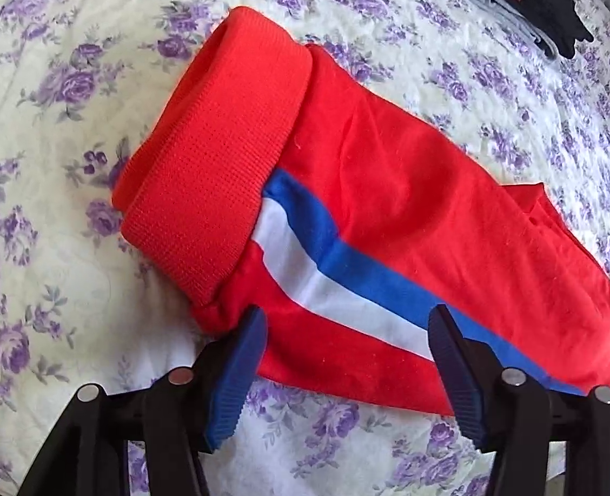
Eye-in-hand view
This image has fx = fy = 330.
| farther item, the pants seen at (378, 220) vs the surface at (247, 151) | The pants seen at (378, 220) |
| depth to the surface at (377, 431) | 6 inches |
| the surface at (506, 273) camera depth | 6 inches |
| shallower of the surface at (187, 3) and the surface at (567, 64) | The surface at (187, 3) |
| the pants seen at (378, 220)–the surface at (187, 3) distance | 7 inches |
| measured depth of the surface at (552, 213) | 9 inches |
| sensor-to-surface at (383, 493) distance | 5 inches |
